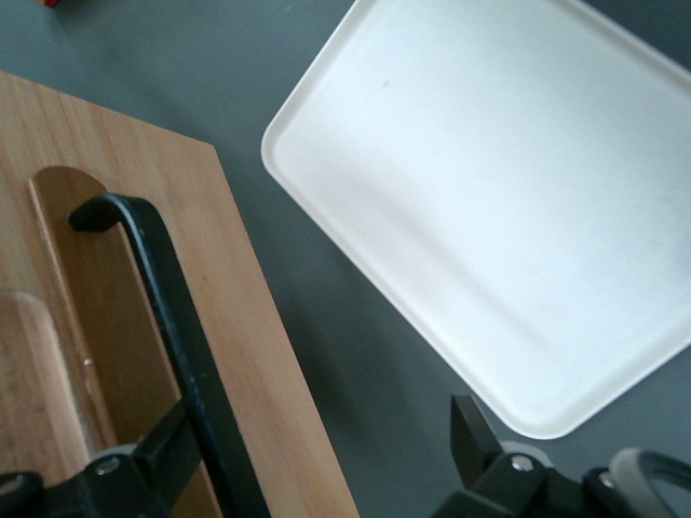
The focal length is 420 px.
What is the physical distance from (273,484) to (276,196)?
0.29 metres

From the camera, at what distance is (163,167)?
23.4 centimetres

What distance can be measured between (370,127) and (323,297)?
167mm

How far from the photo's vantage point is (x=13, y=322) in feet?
0.47

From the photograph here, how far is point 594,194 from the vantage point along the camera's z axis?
30.9 cm

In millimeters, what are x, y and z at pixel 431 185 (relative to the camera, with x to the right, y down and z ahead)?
(70, -64, 359)

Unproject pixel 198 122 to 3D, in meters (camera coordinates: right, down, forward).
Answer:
(-0.170, -0.153, 0.461)

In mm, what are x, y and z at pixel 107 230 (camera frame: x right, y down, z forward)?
(-101, -12, 171)

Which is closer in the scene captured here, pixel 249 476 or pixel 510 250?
pixel 249 476

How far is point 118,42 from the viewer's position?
500 millimetres

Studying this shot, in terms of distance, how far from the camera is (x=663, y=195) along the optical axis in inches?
11.49

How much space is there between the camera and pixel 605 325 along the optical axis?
12.18 inches

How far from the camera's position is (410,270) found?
0.37 metres

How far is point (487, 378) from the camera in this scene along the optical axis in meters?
0.35

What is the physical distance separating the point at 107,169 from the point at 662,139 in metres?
0.35

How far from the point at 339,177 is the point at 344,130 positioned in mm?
44

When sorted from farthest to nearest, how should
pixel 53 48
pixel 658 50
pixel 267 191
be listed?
pixel 53 48
pixel 267 191
pixel 658 50

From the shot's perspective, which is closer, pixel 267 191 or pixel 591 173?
pixel 591 173

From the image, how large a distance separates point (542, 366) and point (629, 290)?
85 millimetres

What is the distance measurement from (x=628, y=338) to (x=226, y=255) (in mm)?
291

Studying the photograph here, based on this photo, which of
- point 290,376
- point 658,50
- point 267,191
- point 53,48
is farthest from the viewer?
point 53,48

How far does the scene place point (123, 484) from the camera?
0.09 m

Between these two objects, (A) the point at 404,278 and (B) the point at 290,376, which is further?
(A) the point at 404,278
